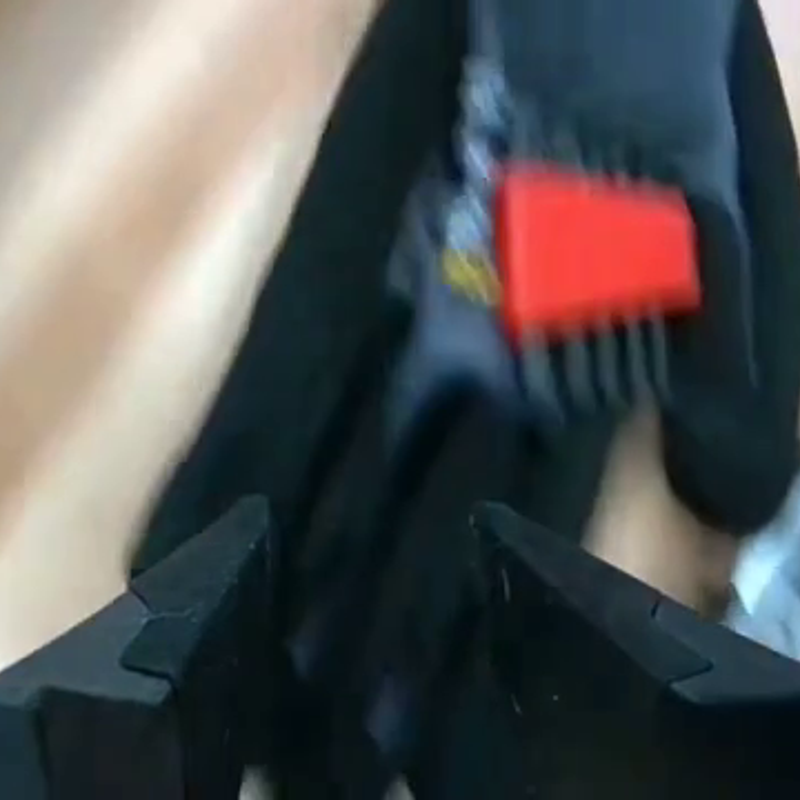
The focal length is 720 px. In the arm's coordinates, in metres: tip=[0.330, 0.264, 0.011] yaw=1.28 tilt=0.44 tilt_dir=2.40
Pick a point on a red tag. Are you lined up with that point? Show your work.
Red tag: pixel (601, 245)
Going straight down, the gripper lands at: (364, 526)
Gap right in the image ≈ 0.041 m
Gap up in the image ≈ 0.048 m
Image right, in the arm's axes = (cos(yaw), sin(yaw)) = (cos(1.28), sin(1.28)) = (0.287, 0.958)
Image up, in the arm's axes = (-sin(yaw), cos(yaw)) = (-0.958, 0.287)
Move = gap right × image right + gap up × image up = 0.041 × (0.287, 0.958) + 0.048 × (-0.958, 0.287) = (-0.034, 0.053) m
Goal = tip + move = (0.330, 0.264) + (-0.034, 0.053) = (0.296, 0.317) m
Distance to move = √((-0.034)² + 0.053²) = 0.063 m
Lined up (within 0.02 m)? 0.063 ≥ 0.02, so no
